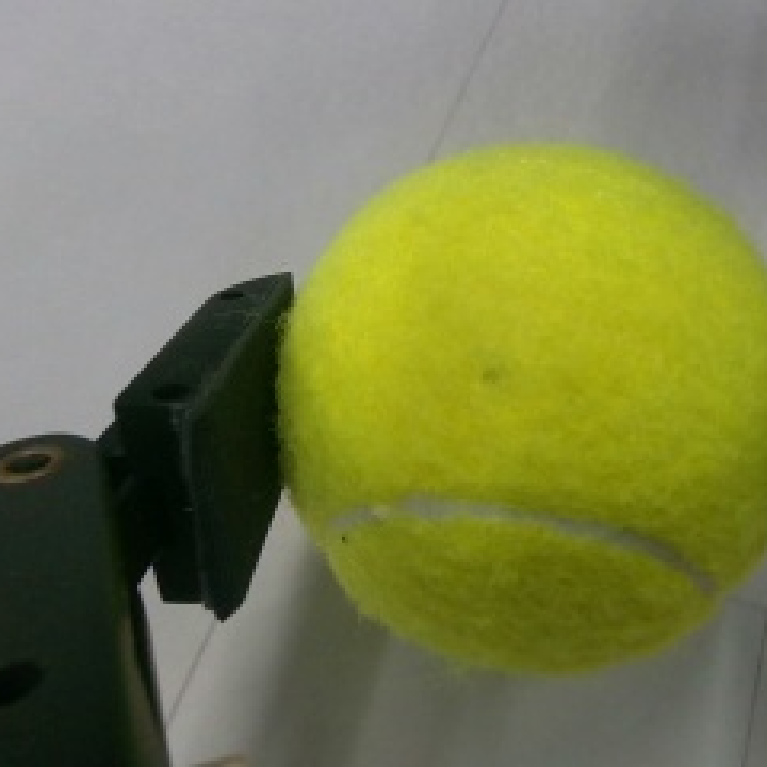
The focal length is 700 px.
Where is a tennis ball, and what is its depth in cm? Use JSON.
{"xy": [541, 391], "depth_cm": 5.8}
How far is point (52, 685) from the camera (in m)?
0.047
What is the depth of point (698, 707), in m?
0.120
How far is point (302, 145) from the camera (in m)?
0.159
